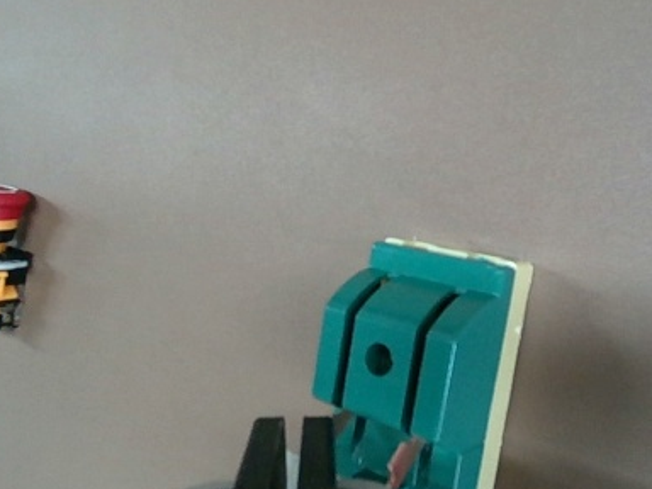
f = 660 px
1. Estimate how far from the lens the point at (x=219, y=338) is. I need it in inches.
10.7 inches.
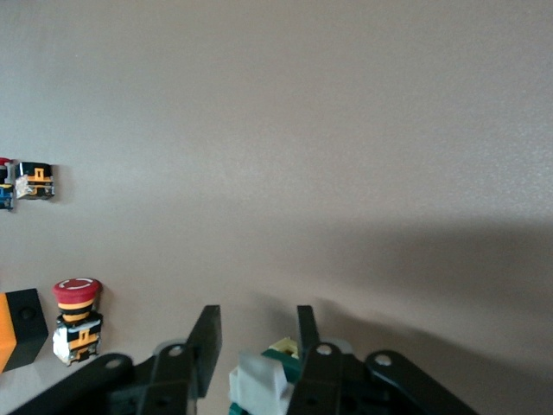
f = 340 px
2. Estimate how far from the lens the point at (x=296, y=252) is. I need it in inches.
7.6 inches.
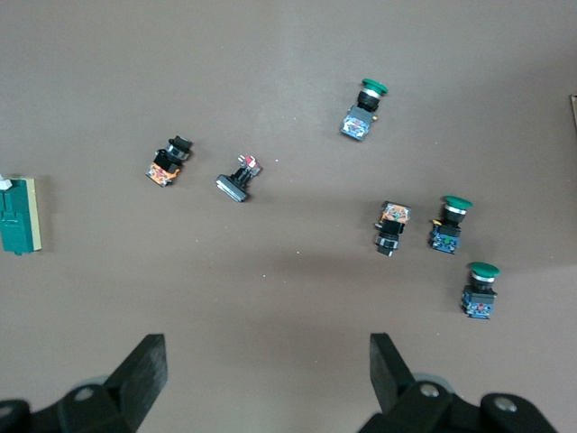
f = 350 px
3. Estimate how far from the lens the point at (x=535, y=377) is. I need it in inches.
21.6 inches.
